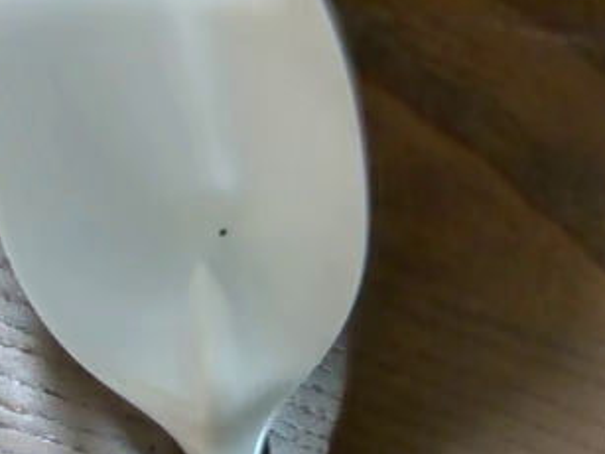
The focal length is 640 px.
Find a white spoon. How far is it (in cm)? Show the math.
Location: (166, 133)
Endpoints: (28, 292), (355, 292)
Size in pixels = 355 − 28 = 327 px
Physical size ≈ 3.9 cm
Depth = focal length × physical size / size in pixels = 640 × 3.9 / 327 = 7.6 cm
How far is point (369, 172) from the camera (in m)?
0.07
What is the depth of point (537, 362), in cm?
8.8
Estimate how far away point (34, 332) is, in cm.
8.5
